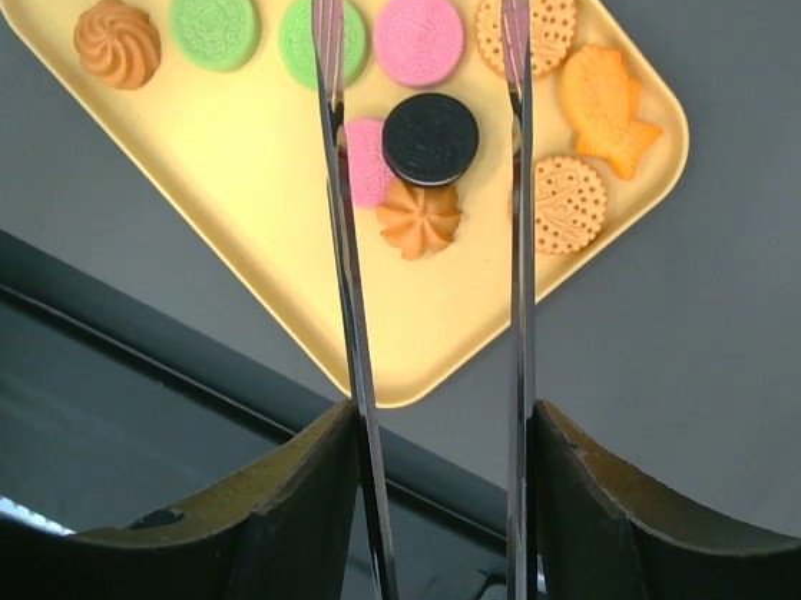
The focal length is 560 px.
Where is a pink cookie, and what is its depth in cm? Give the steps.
Position in the image: (419, 37)
Endpoints: (373, 37), (463, 37)
Size in the image = 463 − 373 = 90 px
Real size ≈ 4.4 cm
Distance = focal length × real size / size in the image = 560 × 4.4 / 90 = 27.4 cm
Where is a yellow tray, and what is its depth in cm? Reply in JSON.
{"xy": [227, 145], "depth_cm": 29.3}
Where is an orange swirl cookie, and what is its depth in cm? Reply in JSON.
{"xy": [116, 37], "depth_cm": 27.4}
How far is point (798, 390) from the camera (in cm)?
29.6
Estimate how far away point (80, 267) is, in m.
0.317
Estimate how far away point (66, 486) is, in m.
0.342
